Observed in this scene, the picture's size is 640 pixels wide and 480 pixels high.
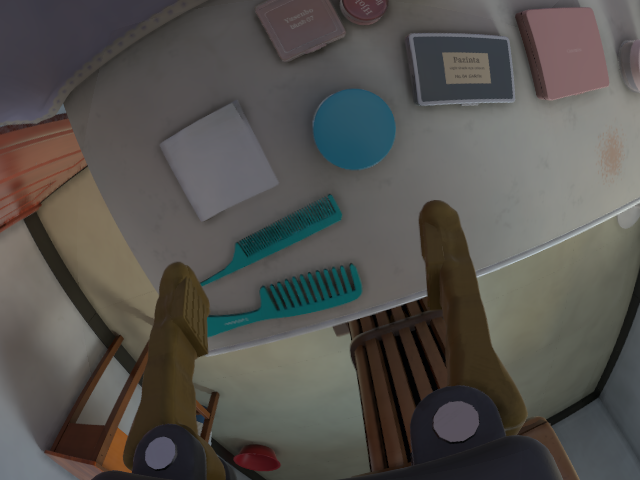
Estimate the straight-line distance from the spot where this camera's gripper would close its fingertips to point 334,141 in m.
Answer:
0.111

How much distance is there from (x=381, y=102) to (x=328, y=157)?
0.182ft

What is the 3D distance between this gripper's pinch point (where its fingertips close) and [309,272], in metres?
0.178

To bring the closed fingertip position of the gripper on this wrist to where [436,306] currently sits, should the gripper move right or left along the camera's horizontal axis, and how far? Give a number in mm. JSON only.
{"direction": "right", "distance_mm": 47}

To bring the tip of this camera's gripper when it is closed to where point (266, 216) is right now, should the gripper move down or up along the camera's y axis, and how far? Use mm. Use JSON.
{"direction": "up", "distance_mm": 30}

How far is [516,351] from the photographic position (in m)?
1.476

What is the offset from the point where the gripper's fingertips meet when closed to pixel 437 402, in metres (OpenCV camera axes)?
(0.030, 0.024, -0.083)

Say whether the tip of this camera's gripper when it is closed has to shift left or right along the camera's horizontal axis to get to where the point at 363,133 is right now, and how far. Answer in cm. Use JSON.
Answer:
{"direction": "right", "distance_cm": 3.7}

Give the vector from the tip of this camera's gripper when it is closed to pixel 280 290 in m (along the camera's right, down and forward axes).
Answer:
(-0.035, 0.044, 0.182)

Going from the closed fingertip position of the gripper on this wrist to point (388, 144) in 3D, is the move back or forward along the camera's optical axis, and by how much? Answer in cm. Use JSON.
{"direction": "forward", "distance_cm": 7.8}

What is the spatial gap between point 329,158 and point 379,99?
0.056 meters

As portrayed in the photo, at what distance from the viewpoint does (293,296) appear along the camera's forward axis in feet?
1.053

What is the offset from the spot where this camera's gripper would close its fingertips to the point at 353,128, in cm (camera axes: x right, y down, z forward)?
(3.0, -8.7, 7.3)

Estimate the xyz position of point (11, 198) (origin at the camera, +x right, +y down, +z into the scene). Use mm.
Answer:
(-871, -117, 556)

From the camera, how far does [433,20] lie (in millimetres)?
210

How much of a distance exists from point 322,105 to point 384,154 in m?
0.057

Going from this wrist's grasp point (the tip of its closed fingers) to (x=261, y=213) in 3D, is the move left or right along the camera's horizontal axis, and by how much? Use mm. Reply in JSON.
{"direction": "left", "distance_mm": 48}

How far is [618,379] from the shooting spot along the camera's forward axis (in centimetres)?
155.0

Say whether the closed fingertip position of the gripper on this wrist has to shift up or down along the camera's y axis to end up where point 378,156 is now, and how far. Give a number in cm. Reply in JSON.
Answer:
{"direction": "up", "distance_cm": 6.9}

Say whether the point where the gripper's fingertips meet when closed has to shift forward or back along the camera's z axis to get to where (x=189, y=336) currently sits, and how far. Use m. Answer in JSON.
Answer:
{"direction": "back", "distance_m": 0.031}
